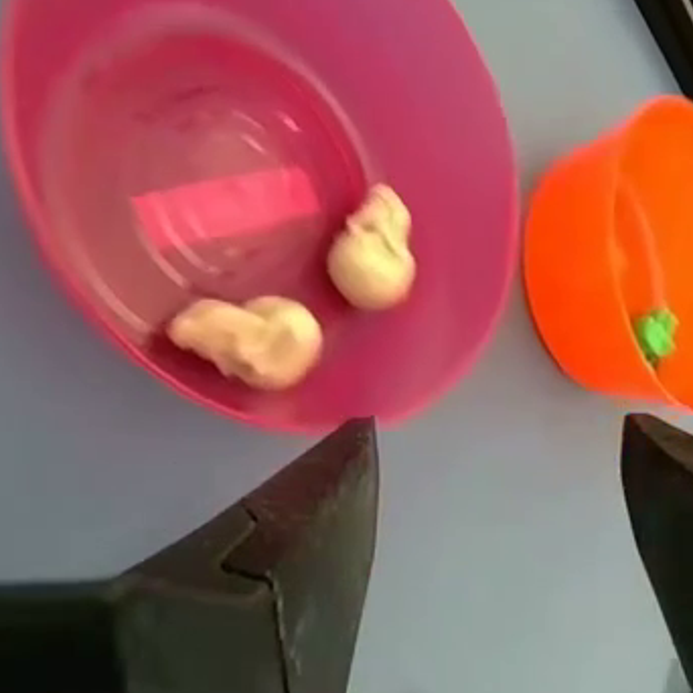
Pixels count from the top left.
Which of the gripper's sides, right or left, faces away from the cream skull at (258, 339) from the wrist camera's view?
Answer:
Right.
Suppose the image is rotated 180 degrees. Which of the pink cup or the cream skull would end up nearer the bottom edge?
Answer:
The pink cup.
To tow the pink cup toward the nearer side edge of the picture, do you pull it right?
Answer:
No.
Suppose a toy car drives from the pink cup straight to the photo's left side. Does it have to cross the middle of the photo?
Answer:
No.
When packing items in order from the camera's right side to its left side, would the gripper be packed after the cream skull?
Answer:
No.
